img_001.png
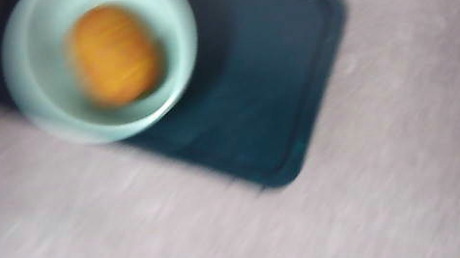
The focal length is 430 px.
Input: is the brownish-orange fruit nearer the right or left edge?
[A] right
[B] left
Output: B
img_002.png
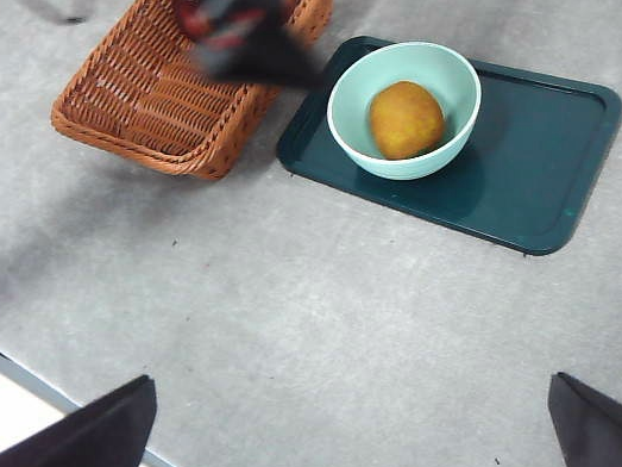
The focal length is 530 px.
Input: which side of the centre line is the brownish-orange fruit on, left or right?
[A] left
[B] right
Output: B
